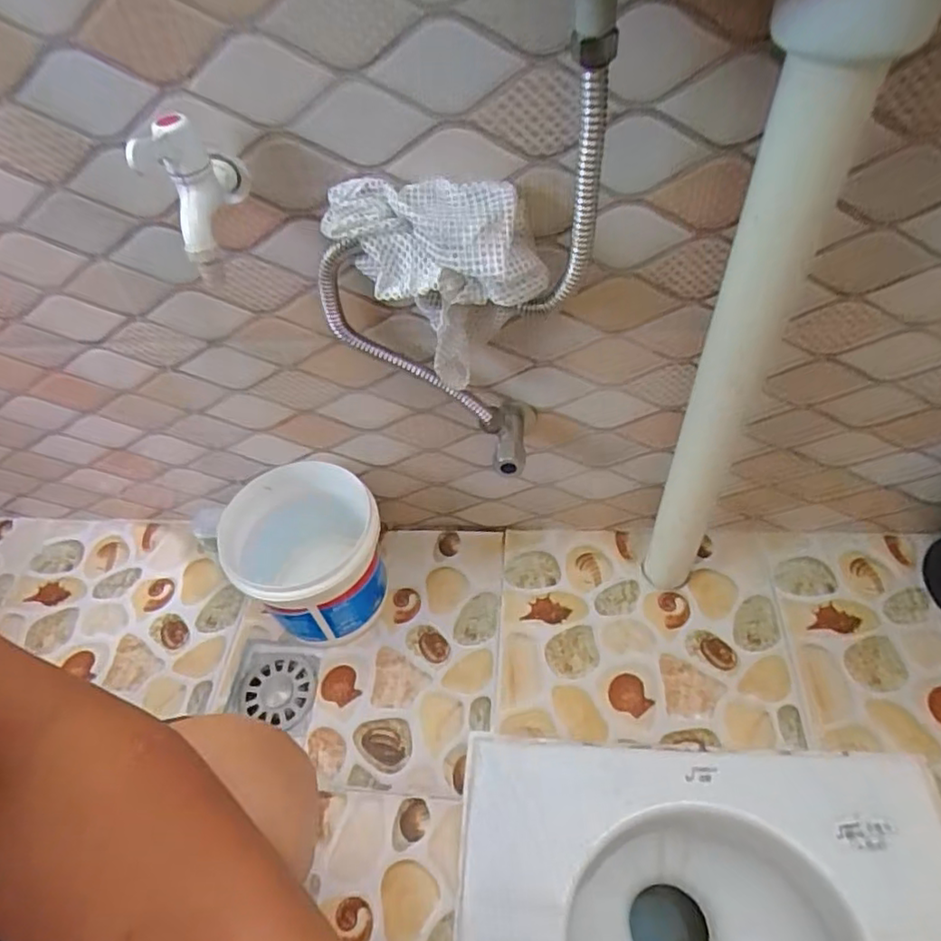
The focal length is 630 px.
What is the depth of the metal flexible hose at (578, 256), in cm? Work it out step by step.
Opposite edges: (616, 27), (447, 395)
Real size ≈ 30.4 cm
Size in the image = √((616 - 447)² + (395 - 27)²) = 405 px
Distance from the camera = focal length × real size / size in the image = 630 × 30.4 / 405 = 47.3 cm
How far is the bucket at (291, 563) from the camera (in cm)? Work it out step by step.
Opposite edges: (305, 460), (305, 642)
Real size ≈ 19.6 cm
Size in the image = 642 - 460 = 182 px
Distance from the camera = focal length × real size / size in the image = 630 × 19.6 / 182 = 67.8 cm
